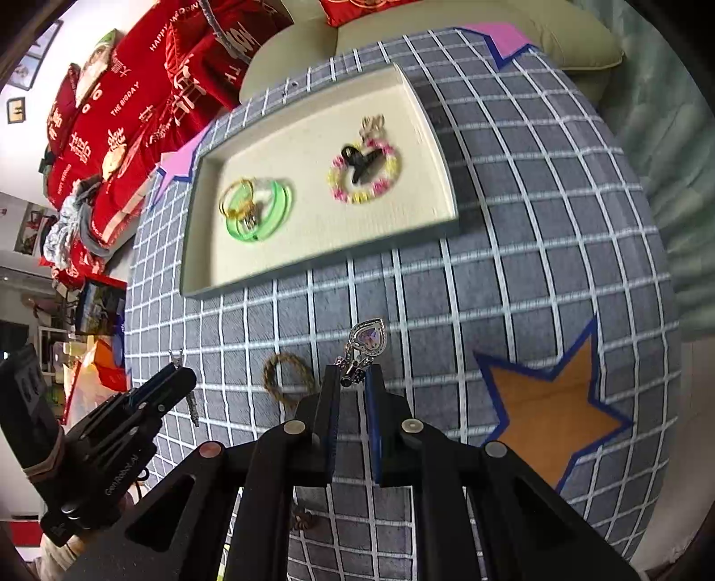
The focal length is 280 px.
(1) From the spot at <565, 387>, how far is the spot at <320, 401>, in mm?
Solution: 176 mm
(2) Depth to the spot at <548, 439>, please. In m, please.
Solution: 0.144 m
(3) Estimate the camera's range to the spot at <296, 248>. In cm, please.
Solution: 24.6 cm
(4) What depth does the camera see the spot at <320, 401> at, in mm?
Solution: 93 mm
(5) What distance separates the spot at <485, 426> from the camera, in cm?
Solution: 16.6 cm
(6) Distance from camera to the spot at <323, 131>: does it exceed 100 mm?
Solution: Yes
